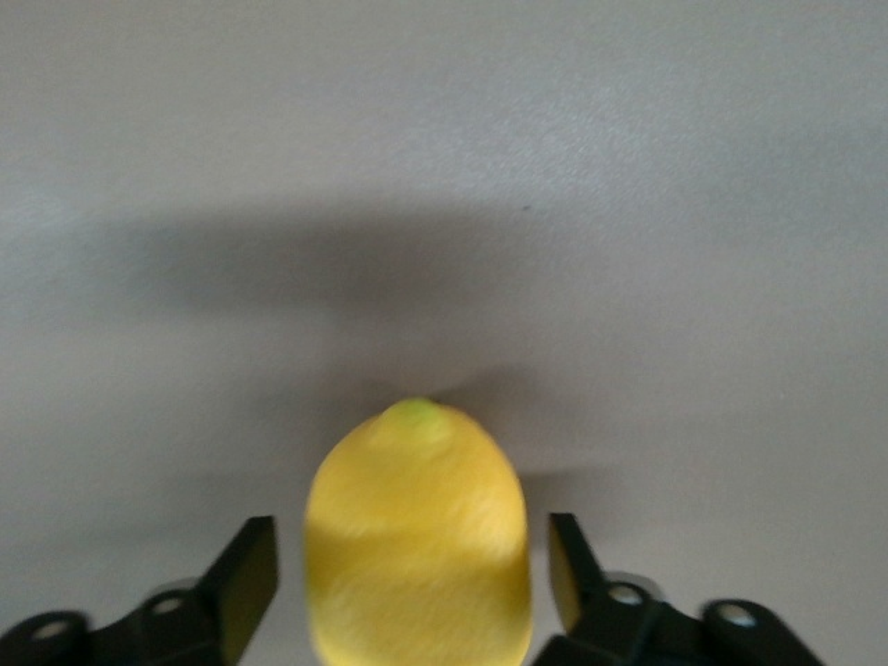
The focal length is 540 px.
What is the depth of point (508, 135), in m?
0.142
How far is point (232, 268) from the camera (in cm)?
14.9
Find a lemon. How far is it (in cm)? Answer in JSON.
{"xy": [418, 572], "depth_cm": 11.9}
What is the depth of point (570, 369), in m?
0.157
